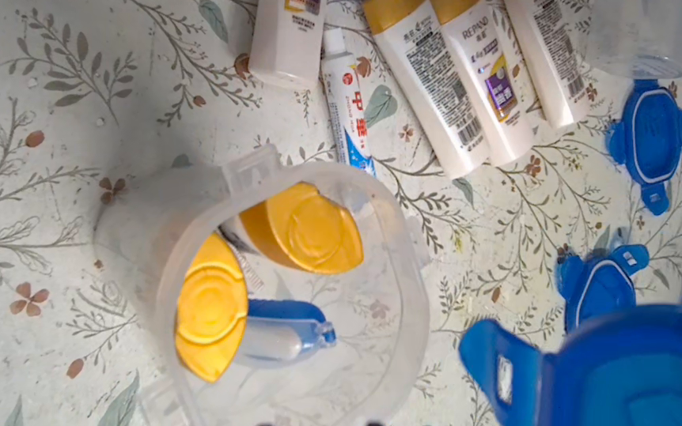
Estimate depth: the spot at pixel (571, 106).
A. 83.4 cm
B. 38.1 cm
B.
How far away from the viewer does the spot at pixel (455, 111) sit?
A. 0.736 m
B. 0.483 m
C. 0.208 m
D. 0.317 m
D.
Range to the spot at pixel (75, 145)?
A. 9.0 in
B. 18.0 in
A.
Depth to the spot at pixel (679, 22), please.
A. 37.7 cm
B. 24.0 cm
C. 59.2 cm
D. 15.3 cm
A.
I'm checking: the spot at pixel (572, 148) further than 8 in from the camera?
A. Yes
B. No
A.
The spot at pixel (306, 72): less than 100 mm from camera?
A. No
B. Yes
A.
